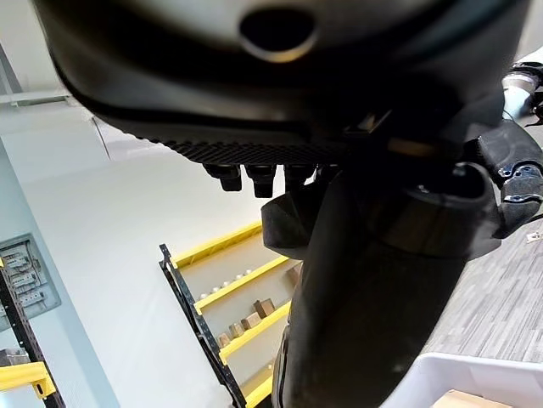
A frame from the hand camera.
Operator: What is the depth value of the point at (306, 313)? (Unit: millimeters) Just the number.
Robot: 85
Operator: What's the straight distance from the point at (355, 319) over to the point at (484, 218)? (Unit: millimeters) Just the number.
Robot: 42
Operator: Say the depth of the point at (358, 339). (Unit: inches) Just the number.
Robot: 3.0
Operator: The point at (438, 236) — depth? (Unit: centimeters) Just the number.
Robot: 6.2
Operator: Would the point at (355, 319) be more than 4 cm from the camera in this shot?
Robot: yes
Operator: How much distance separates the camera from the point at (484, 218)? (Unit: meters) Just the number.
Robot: 0.063
